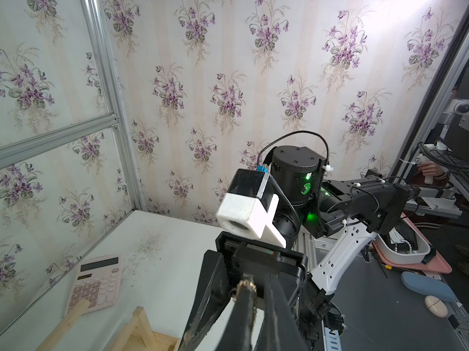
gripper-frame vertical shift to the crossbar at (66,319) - 25.1 cm down
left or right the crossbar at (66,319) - Left
